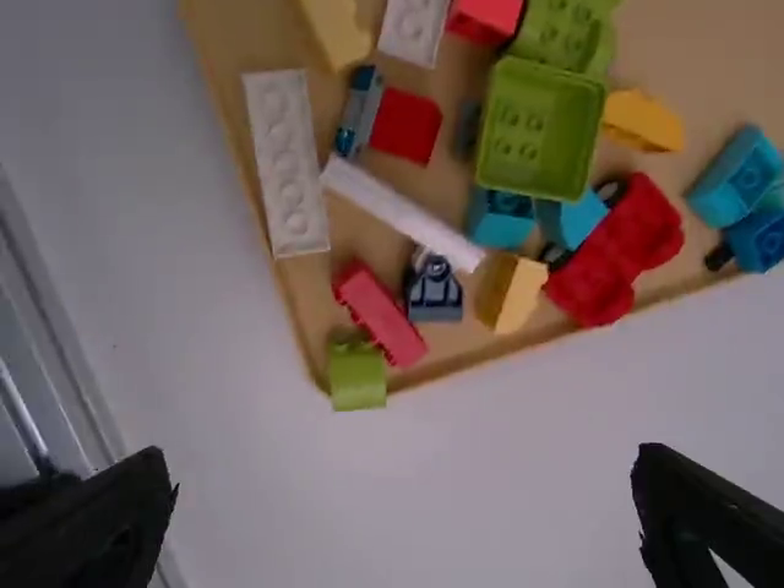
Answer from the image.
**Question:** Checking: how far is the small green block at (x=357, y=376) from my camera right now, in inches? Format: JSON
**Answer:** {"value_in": 11.0}

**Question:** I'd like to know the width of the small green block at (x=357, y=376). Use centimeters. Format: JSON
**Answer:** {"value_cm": 3.4}

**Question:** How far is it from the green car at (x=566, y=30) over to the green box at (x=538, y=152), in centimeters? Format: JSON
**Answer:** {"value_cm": 6.6}

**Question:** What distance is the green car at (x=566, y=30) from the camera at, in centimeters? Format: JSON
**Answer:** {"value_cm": 25.4}

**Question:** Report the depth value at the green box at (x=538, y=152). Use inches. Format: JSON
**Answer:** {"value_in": 10.3}

